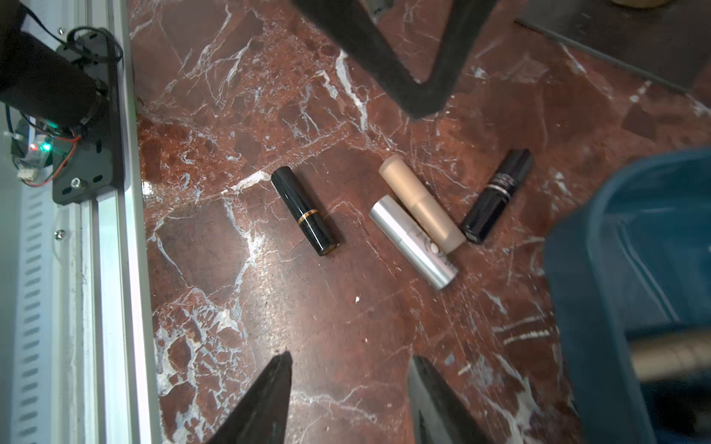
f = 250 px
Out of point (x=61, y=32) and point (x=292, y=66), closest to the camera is point (x=292, y=66).
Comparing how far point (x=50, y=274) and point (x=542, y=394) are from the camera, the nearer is point (x=542, y=394).
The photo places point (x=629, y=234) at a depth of 7.1 inches.
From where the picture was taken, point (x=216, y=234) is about 9.1 inches away.
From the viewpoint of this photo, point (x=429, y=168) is 8.5 inches away.
